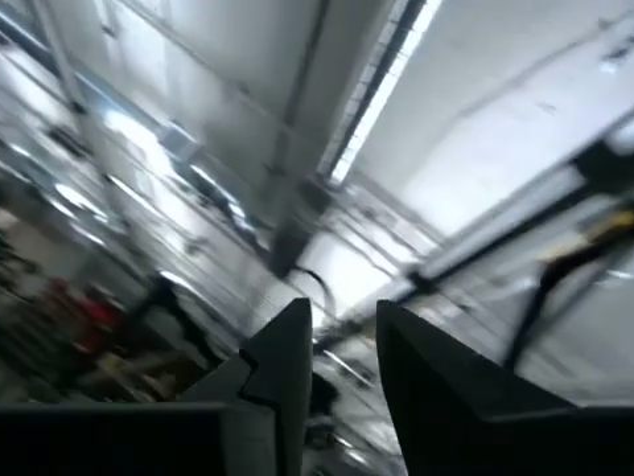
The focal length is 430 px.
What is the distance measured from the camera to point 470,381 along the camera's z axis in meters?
0.065

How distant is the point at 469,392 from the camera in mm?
62

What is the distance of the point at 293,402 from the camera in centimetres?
6.9

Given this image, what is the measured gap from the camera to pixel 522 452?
4.8 centimetres

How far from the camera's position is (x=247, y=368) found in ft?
0.229

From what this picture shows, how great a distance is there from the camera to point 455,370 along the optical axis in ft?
0.223

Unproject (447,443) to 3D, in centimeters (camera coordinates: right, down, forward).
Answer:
(2.0, 3.2, 6.6)

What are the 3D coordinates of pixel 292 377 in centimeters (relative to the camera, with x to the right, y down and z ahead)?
(-0.4, 2.2, 6.9)

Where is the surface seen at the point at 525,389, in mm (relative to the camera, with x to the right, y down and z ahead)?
(30, 22, 63)

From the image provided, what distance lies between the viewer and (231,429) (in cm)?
3.6

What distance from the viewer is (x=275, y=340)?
81 mm

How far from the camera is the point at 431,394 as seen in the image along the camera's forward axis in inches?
2.83
